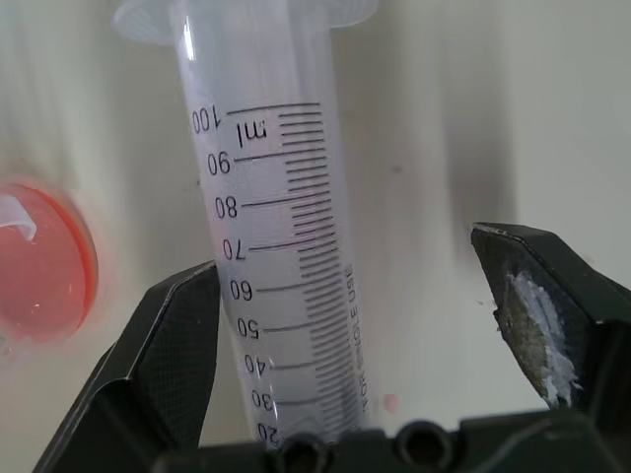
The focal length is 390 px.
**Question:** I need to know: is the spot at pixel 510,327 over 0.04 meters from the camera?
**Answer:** Yes.

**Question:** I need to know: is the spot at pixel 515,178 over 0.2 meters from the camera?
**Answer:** No.

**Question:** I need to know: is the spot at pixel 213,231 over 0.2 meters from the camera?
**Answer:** No.

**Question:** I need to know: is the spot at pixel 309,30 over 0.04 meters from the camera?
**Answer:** Yes.

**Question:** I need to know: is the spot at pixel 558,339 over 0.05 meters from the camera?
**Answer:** Yes.

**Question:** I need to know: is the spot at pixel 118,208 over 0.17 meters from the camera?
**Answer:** No.

